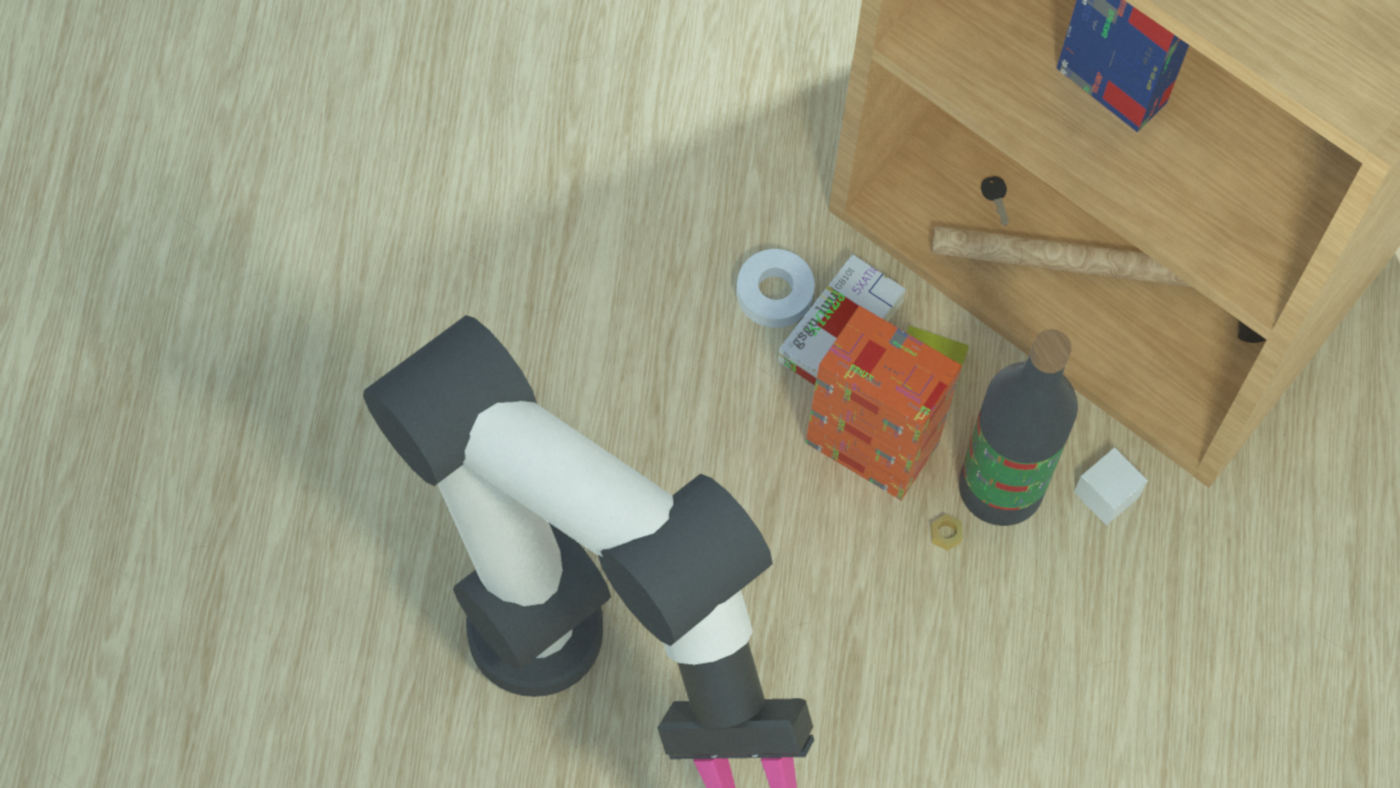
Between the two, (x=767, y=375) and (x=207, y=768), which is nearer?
(x=207, y=768)

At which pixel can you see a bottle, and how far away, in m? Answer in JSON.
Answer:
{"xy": [1020, 434], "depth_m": 2.200}

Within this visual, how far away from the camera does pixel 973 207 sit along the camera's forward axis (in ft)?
8.13

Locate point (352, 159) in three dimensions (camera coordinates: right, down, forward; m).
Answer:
(-0.318, -0.215, 2.499)

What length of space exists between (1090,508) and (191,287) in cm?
82.3

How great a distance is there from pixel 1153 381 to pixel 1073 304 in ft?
0.33

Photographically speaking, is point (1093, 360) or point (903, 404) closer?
point (903, 404)

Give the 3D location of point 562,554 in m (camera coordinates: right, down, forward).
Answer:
(-0.111, 0.129, 2.199)

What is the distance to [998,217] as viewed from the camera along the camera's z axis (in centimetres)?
247.6

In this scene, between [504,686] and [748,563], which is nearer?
[748,563]

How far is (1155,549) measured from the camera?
7.789 feet

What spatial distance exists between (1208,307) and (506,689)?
28.17 inches

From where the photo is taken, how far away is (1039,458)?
2.23m

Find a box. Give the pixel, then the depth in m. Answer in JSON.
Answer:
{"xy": [881, 402], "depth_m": 2.232}

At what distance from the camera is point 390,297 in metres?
2.45

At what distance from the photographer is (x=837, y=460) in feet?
7.85

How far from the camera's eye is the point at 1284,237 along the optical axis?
2.15 metres

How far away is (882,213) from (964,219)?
75 millimetres

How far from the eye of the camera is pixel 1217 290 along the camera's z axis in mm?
2126
